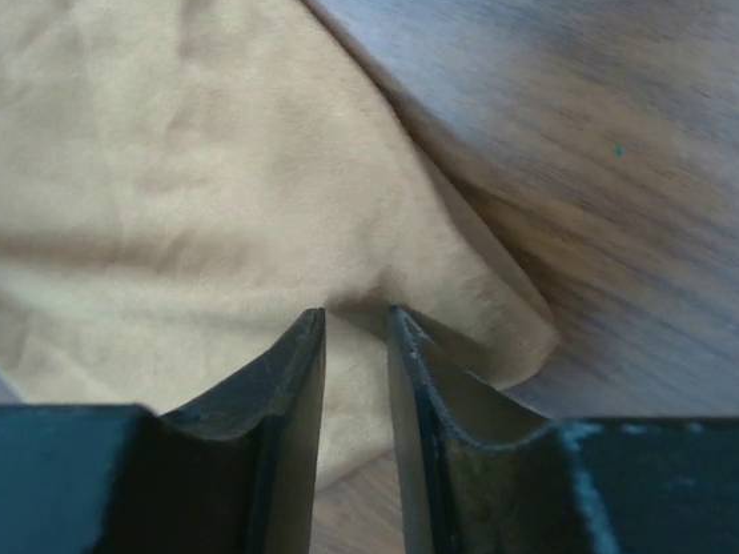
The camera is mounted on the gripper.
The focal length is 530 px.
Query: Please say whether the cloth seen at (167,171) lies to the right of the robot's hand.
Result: no
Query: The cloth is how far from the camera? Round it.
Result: 0.18 metres
